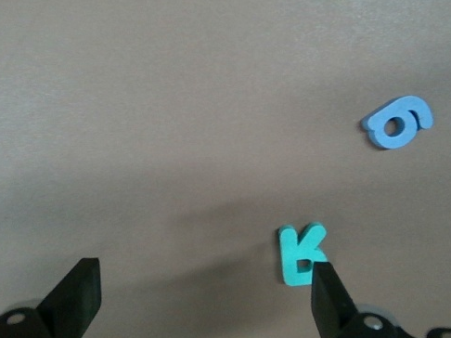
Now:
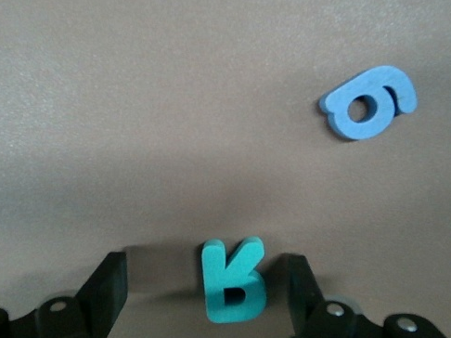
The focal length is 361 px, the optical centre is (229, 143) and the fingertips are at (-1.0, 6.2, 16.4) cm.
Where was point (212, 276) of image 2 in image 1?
[287, 251]
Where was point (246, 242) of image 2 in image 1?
[312, 225]
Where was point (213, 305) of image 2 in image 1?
[289, 272]
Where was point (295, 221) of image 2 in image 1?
[347, 209]
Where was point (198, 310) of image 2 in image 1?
[275, 277]
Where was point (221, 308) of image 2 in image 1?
[294, 275]
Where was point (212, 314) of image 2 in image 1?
[287, 279]
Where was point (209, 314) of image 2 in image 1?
[285, 279]
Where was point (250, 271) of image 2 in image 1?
[315, 247]
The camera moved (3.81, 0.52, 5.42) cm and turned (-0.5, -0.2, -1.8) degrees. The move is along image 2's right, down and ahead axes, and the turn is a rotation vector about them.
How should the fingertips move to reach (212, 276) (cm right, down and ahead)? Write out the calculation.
Same point in image 1: (287, 251)
Lens distortion: small
Without the rotation = (287, 251) rotated by (0.5, 0.2, 1.8) degrees = (285, 249)
Disparity in x = 285 - 212 = 73 px
Pixels from centre = 285 - 229 = 56 px
Depth = (focal length * move right - pixels from centre * move ahead) / disparity = (361 * 3.81 - 56 * 5.42) / 73 = (1375.41 - 303.52) / 73 = 1071.89 / 73 = 14.7 cm
Right of the camera = (x - centre x) * depth / focal length = (212 - 229) * 14.7 / 361 = -0.7 cm
Down from the camera = (y - centre y) * depth / focal length = (276 - 143) * 14.7 / 361 = 5.4 cm
From the fingertips = (right, down, depth) - fingertips = (-0.7, 5.4, 14.7) - (-1.0, 6.2, 16.4) = (0.3, -0.8, -1.7) cm
Between the fingers? yes
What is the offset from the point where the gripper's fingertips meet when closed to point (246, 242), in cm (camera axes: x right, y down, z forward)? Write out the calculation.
Same point in image 1: (312, 225)
Lens distortion: small
Without the rotation = (312, 225) rotated by (0.5, 0.2, 1.8) degrees = (311, 224)
Disparity in x = 311 - 246 = 65 px
Pixels from centre = 311 - 229 = 82 px
Depth = (focal length * move right - pixels from centre * move ahead) / disparity = (361 * 3.81 - 82 * 5.42) / 65 = (1375.41 - 444.44) / 65 = 930.97 / 65 = 14.3 cm
Right of the camera = (x - centre x) * depth / focal length = (246 - 229) * 14.3 / 361 = 0.7 cm
Down from the camera = (y - centre y) * depth / focal length = (242 - 143) * 14.3 / 361 = 3.9 cm
From the fingertips = (right, down, depth) - fingertips = (0.7, 3.9, 14.3) - (-1.0, 6.2, 16.4) = (1.7, -2.3, -2.1) cm
Between the fingers? no
